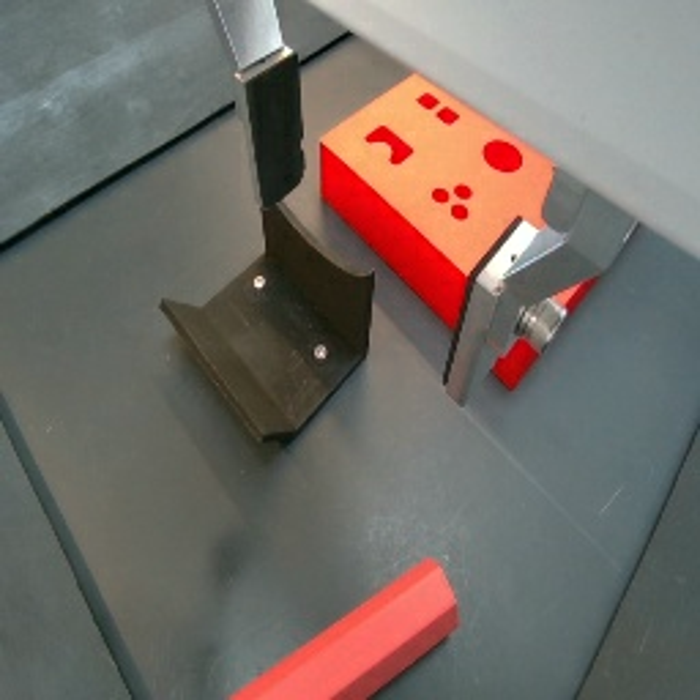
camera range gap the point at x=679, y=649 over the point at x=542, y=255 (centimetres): 12.9
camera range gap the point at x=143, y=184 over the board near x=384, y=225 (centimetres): 6.2
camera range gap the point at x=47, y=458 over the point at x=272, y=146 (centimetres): 13.9
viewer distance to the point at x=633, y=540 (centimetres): 28.4
